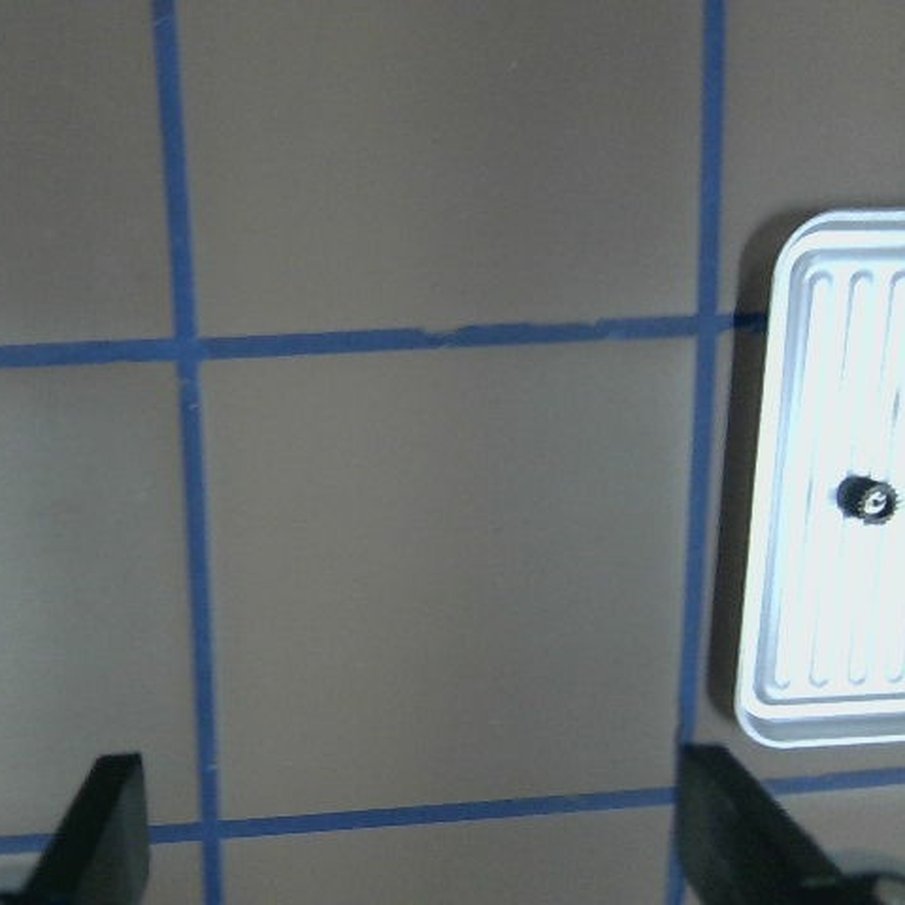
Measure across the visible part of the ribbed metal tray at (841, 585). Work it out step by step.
True size ~ 26.6 cm
Edges: (838, 212), (838, 743)
Size in pixels = 743 - 212 = 531 px
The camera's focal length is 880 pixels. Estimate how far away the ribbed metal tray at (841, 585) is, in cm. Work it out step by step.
Depth = focal length * true size / size in pixels = 880 * 26.6 / 531 = 44.1 cm
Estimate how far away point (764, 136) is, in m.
0.392
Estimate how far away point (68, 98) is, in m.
0.372
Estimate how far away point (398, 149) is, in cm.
38.4
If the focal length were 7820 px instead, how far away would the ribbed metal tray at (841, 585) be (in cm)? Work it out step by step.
Depth = focal length * true size / size in pixels = 7820 * 26.6 / 531 = 391.7 cm
